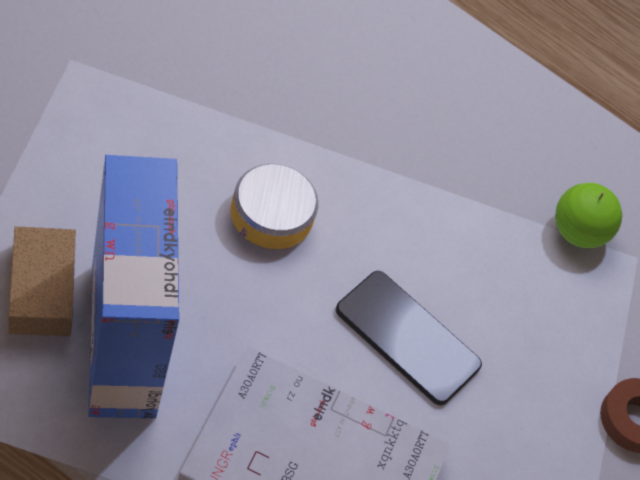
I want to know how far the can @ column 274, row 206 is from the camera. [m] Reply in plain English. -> 1.38 metres, roughly.
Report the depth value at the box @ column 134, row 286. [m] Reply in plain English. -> Roughly 1.13 metres from the viewpoint.
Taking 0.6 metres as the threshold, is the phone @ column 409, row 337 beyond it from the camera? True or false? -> true
